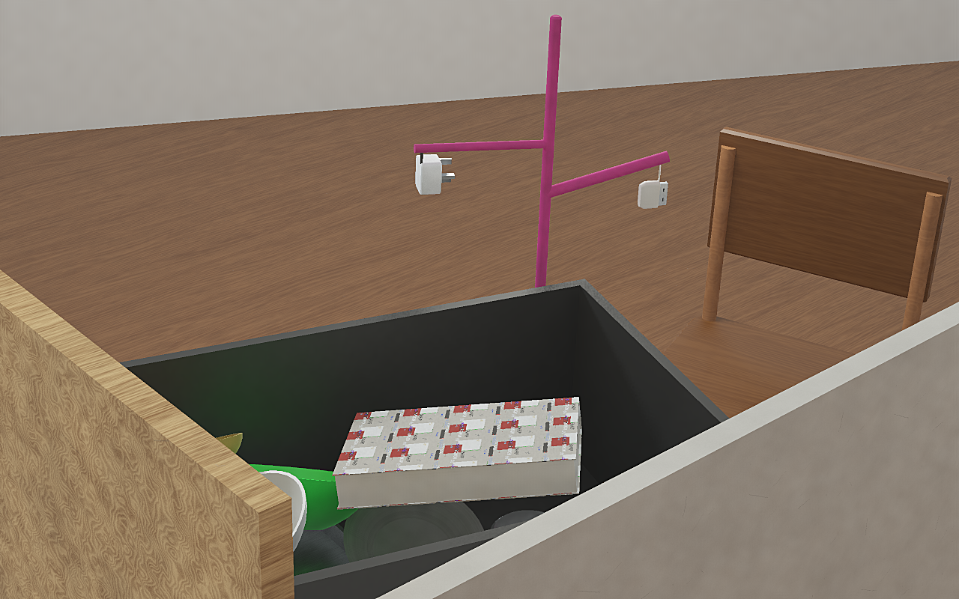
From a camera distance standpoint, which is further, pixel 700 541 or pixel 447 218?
pixel 447 218

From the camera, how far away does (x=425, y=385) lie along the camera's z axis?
177.0 centimetres

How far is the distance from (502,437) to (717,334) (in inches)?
62.45

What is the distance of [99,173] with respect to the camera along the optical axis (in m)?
4.736

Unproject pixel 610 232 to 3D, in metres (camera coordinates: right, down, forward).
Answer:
(0.365, -0.187, 4.501)

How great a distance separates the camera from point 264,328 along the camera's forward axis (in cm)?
396.3

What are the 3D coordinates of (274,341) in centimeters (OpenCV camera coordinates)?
(-21.1, 4.4, 166.5)

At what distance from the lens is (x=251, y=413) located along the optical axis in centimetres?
169.3

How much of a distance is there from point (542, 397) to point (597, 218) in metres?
2.768

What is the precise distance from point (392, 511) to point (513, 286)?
2548 millimetres

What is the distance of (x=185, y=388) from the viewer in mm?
1646

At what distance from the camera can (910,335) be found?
120.0cm

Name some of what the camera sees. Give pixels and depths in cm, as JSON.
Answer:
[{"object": "plug", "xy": [652, 194], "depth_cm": 189.1}]

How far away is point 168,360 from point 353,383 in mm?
208

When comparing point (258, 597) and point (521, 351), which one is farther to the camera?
point (521, 351)

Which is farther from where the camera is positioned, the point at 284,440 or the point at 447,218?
the point at 447,218

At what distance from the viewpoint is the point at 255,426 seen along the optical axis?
1703 mm

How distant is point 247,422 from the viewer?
169.7cm
